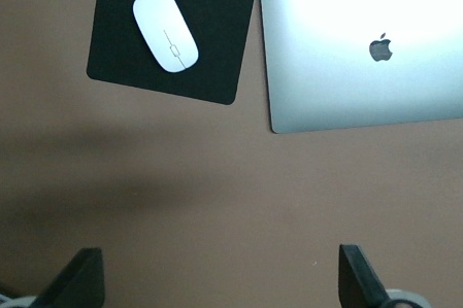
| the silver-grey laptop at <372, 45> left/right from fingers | 17 centimetres to the right |
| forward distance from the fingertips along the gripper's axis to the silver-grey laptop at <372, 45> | 38 centimetres |
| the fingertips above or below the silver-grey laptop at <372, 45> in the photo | below |
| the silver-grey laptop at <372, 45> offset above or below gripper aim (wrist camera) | 11 centimetres up |
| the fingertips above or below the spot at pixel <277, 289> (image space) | above |
